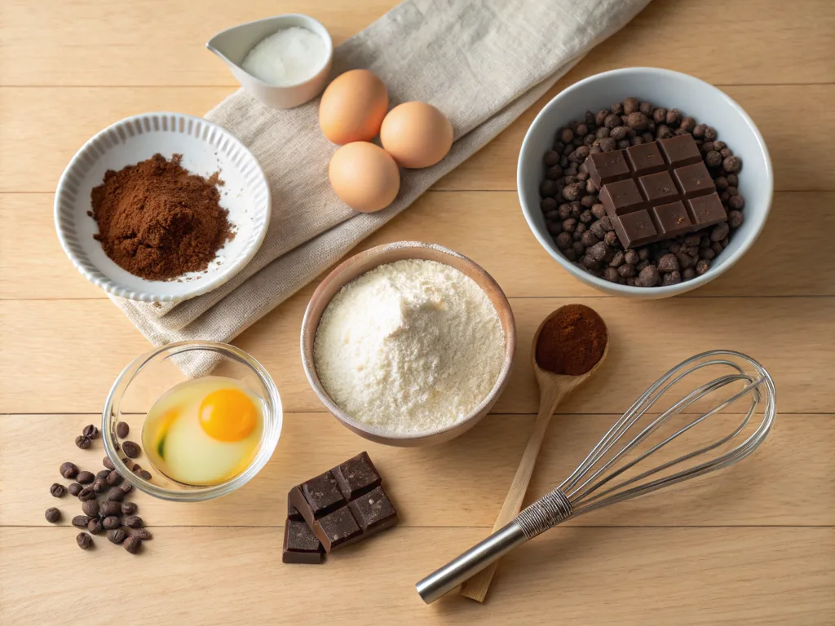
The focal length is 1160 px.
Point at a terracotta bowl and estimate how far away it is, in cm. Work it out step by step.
Location: (380, 259)
Edges: (329, 273), (493, 403)
Span in pixels = √((493 - 329)² + (403 - 273)²) = 209 px
Physical span ≈ 13.6 cm
Distance from the camera = focal length · physical span / span in pixels = 1160 · 13.6 / 209 = 75.5 cm
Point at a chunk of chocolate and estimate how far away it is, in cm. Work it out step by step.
Location: (658, 191)
Edges: (589, 174), (718, 196)
Span in pixels = √((718 - 589)² + (196 - 174)²) = 131 px
Physical span ≈ 8.6 cm
Distance from the camera = focal length · physical span / span in pixels = 1160 · 8.6 / 131 = 76.2 cm
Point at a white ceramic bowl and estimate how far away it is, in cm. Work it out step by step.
Location: (666, 98)
Edges: (526, 140), (771, 175)
Span in pixels = √((771 - 526)² + (175 - 140)²) = 247 px
Physical span ≈ 16.8 cm
Distance from the camera = focal length · physical span / span in pixels = 1160 · 16.8 / 247 = 78.9 cm
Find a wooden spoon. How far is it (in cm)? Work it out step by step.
Location: (532, 450)
Edges: (474, 597), (559, 310)
Span in pixels = √((559 - 474)² + (597 - 310)²) = 299 px
Physical span ≈ 19.9 cm
Distance from the camera = focal length · physical span / span in pixels = 1160 · 19.9 / 299 = 77.2 cm
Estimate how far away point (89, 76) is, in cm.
84.4
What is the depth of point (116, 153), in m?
0.808
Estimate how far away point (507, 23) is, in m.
0.847
